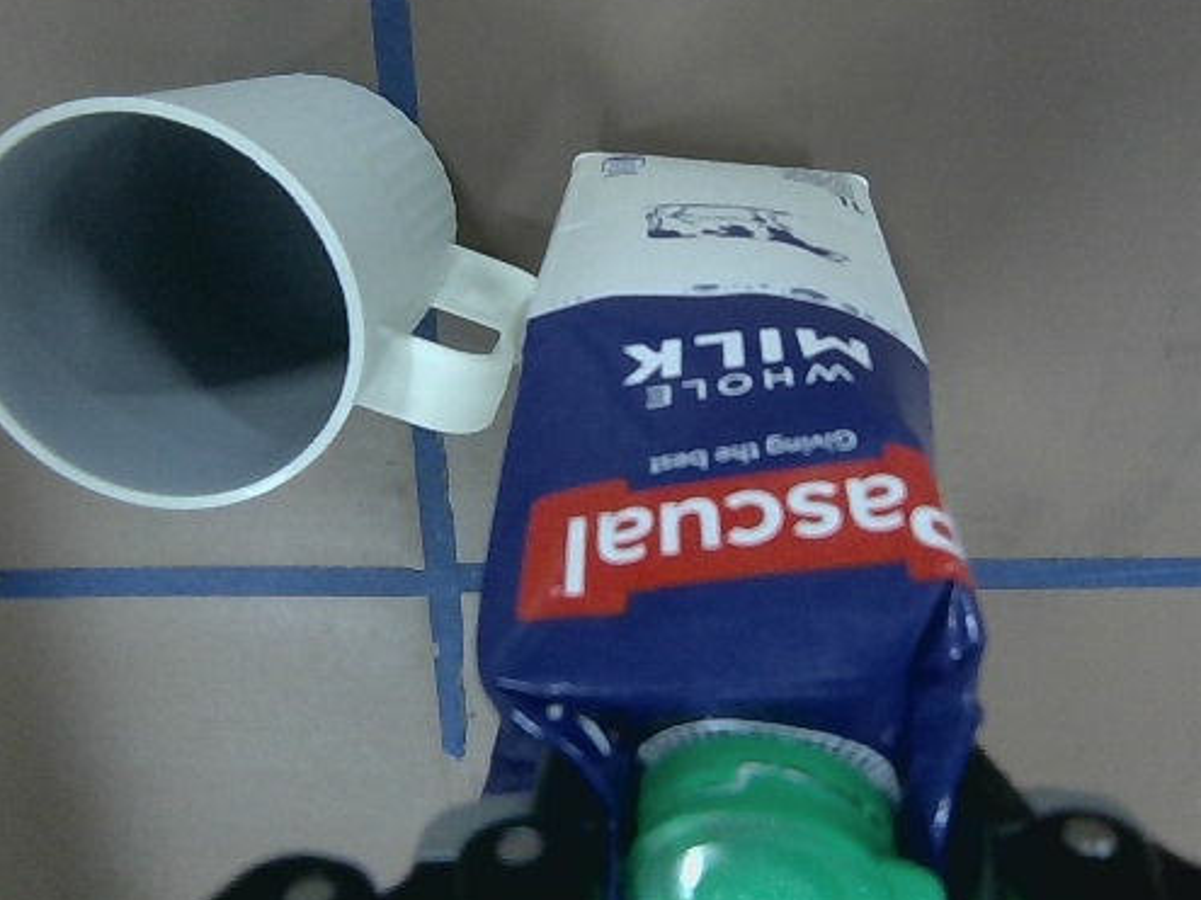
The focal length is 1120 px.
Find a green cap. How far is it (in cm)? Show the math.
Position in the image: (763, 818)
Edge pixels: (639, 817), (891, 817)
Size in pixels = 891 - 639 = 252 px
Actual size ≈ 2.9 cm
Depth = focal length · actual size / size in pixels = 1120 · 2.9 / 252 = 12.9 cm
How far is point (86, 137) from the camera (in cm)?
22.6
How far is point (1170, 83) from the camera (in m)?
0.286
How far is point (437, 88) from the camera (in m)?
0.294
